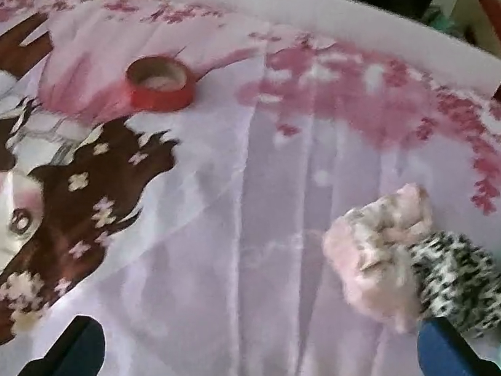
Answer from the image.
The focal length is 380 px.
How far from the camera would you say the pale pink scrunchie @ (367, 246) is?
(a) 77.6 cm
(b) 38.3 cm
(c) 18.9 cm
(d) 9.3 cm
c

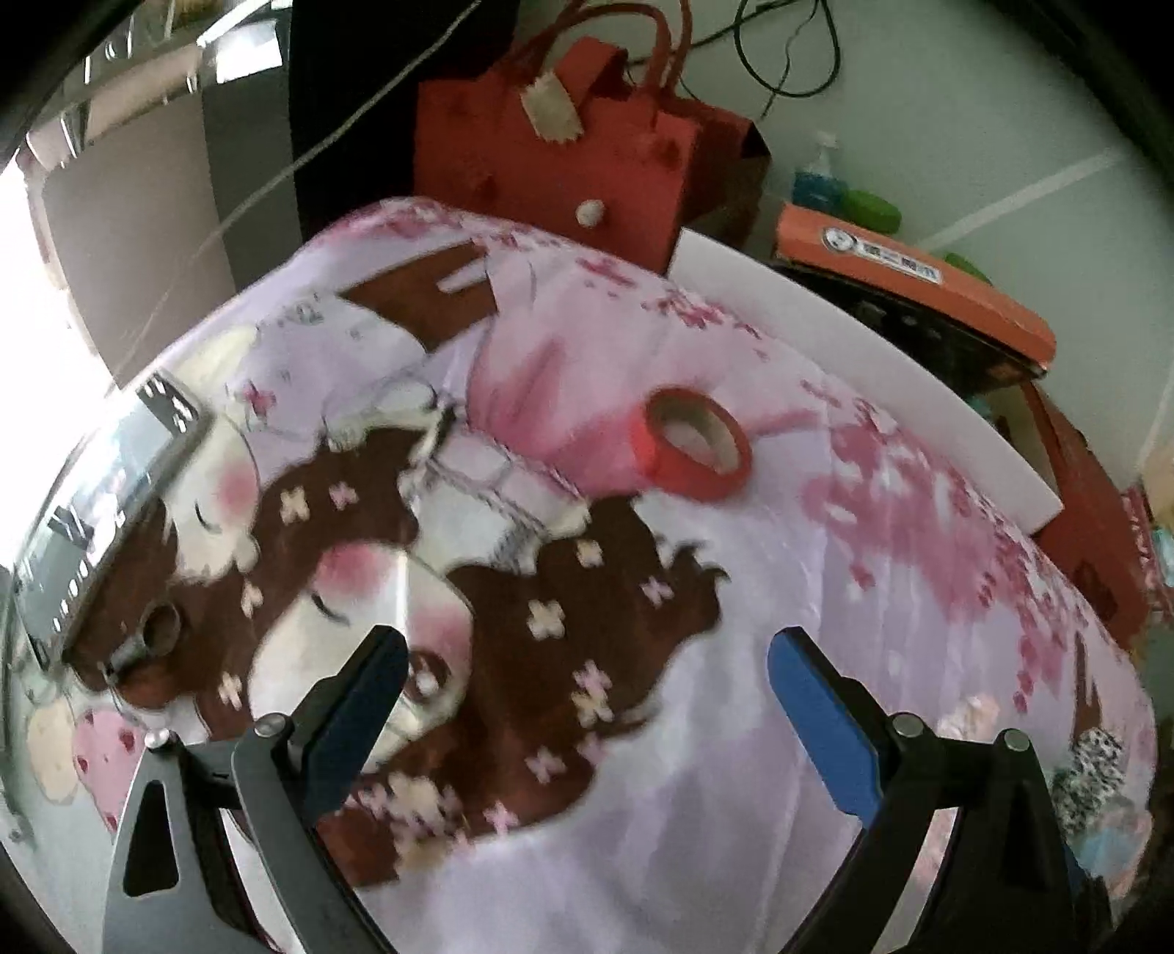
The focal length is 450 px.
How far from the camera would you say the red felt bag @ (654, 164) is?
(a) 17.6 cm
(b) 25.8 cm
b

